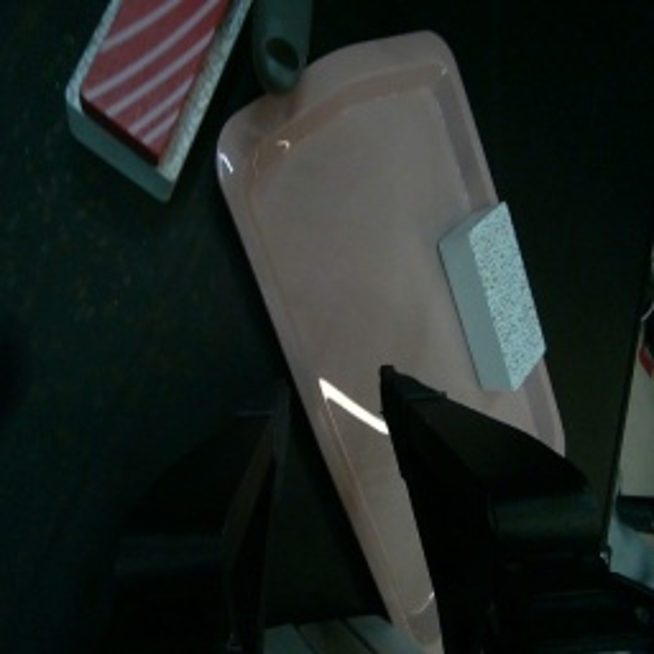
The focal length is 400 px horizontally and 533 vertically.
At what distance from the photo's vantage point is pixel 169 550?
0.068m

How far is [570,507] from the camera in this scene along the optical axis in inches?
2.91

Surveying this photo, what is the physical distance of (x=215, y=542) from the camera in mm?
69

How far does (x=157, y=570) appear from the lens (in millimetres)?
67

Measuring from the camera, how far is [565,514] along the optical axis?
7.3cm
